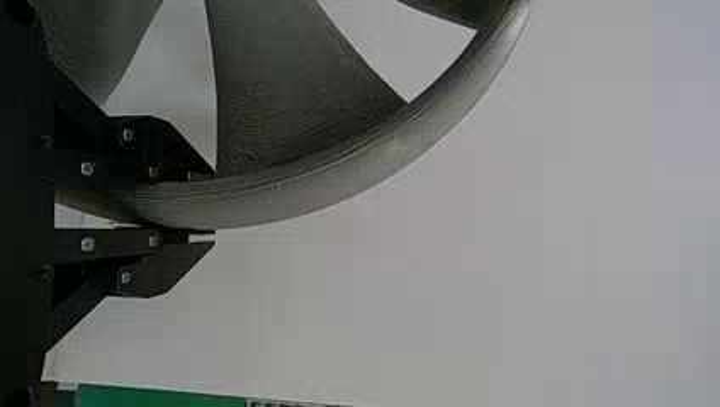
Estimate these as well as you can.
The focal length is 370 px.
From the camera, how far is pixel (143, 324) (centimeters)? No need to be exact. Approximately 38 centimeters
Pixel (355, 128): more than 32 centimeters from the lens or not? No
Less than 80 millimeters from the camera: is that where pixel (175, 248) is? No
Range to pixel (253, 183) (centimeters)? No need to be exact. Approximately 11 centimeters
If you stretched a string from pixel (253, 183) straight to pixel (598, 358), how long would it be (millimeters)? Approximately 422 millimeters
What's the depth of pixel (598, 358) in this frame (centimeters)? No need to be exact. Approximately 38 centimeters
